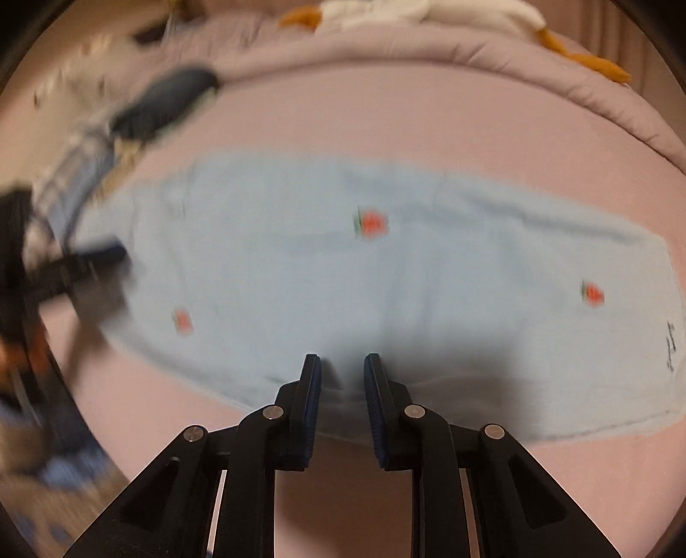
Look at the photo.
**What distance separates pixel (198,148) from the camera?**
About 32.2 cm from the camera.

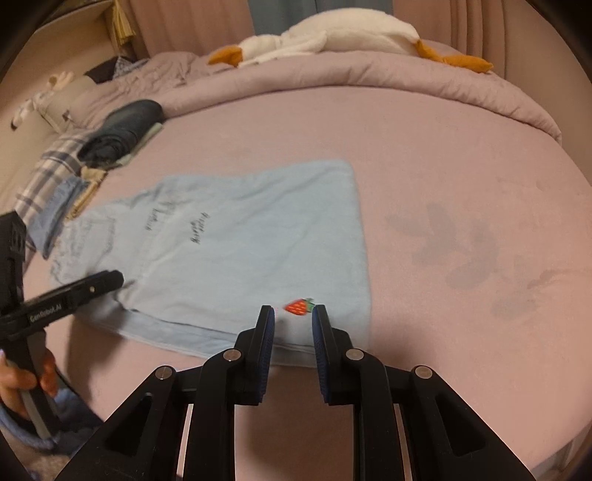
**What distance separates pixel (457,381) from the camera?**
About 10.8 cm from the camera.

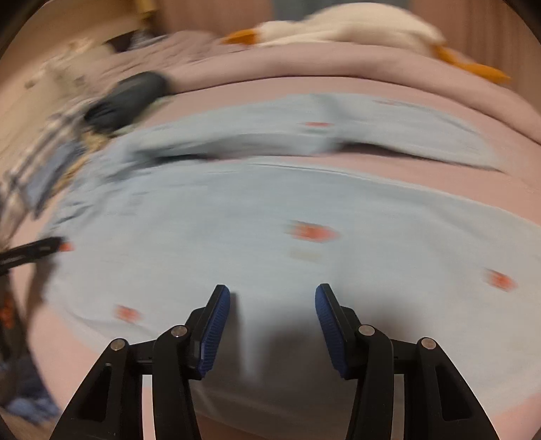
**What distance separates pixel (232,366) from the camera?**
About 8.9 cm from the camera.

